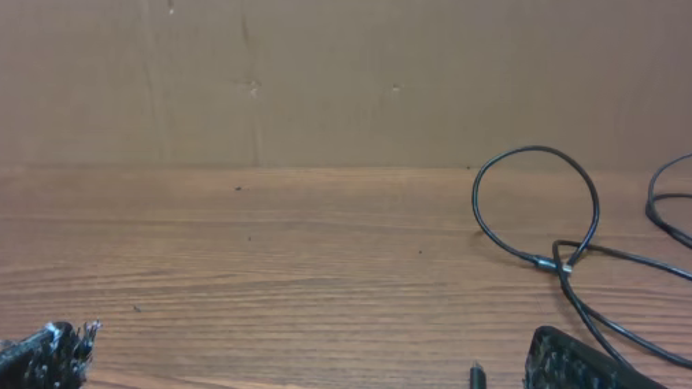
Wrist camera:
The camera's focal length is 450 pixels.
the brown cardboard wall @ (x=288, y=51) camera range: 0.577 metres
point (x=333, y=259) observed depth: 0.438 metres
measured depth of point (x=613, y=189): 0.561 metres
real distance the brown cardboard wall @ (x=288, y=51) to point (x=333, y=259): 0.294 metres
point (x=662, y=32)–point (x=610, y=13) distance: 0.065 metres
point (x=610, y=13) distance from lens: 0.535 metres
